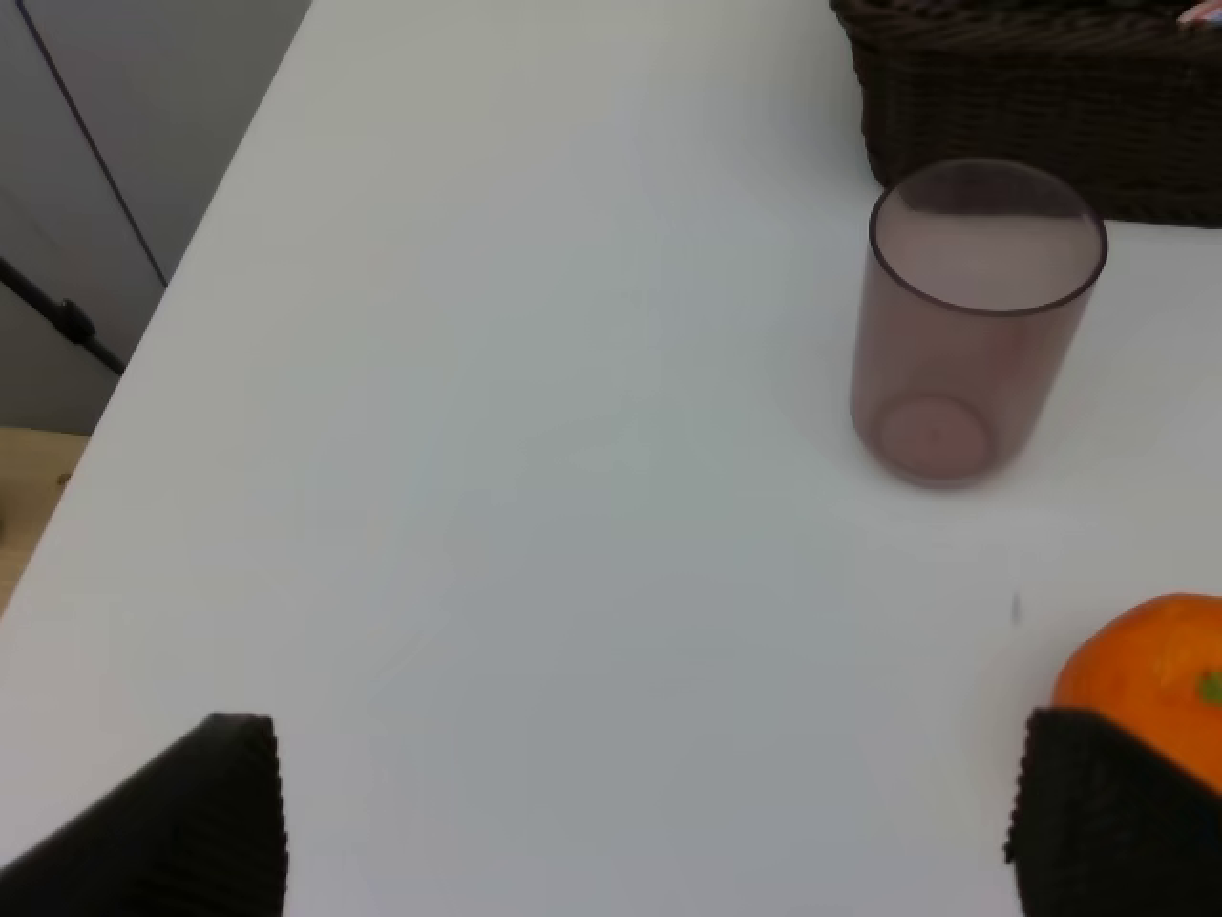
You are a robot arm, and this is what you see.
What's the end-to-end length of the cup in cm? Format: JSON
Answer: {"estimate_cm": 11.2}
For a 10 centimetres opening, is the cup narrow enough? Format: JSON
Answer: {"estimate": true}
